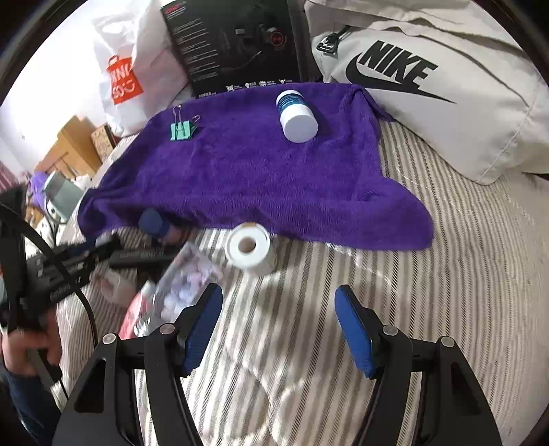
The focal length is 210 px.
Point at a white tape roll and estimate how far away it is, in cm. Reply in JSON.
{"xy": [248, 246], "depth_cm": 13.7}
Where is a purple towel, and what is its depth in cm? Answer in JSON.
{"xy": [323, 189], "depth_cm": 17.3}
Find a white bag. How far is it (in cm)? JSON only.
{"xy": [143, 76], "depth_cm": 23.3}
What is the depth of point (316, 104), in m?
0.23
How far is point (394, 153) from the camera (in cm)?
18.9
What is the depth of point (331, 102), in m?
0.22
